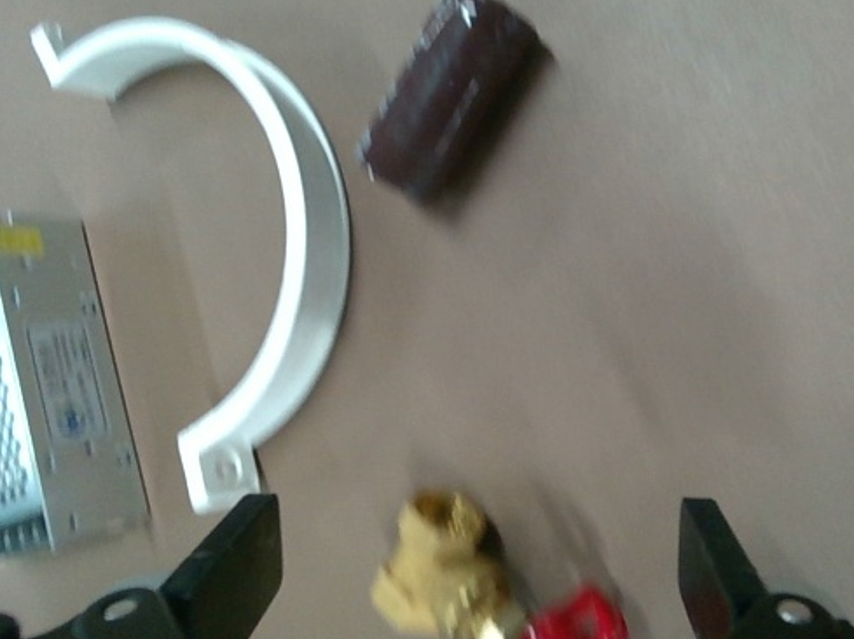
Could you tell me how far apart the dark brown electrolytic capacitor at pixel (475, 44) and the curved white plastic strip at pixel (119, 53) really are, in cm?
About 15.5cm
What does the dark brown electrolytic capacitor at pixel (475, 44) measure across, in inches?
About 1.1in
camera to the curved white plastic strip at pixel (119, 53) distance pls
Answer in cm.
About 25.4cm
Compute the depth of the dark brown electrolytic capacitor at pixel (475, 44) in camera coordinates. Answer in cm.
About 19.0cm
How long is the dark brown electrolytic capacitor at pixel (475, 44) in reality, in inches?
About 2.3in
